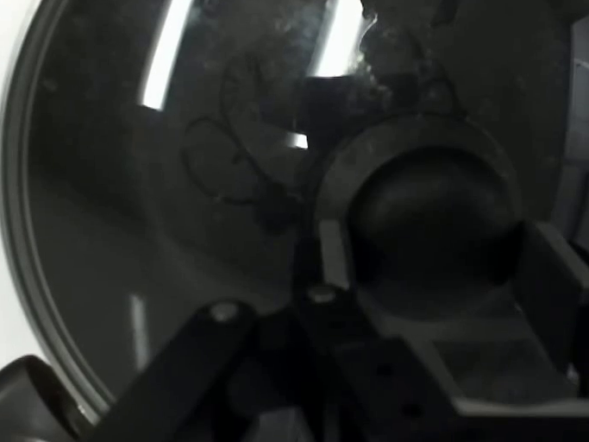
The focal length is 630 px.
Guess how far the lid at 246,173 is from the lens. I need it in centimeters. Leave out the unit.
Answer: 21.2
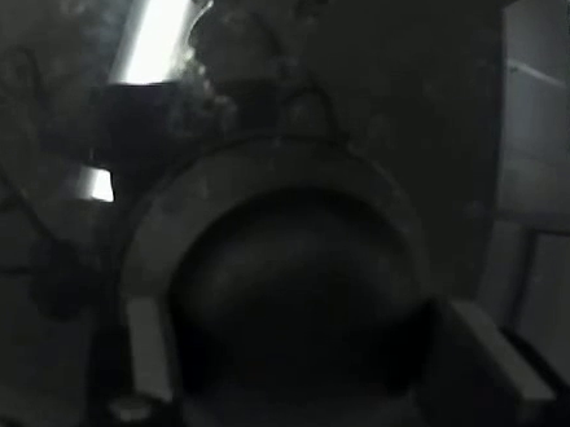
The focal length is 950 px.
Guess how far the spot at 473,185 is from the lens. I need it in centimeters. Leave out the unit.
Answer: 22.7
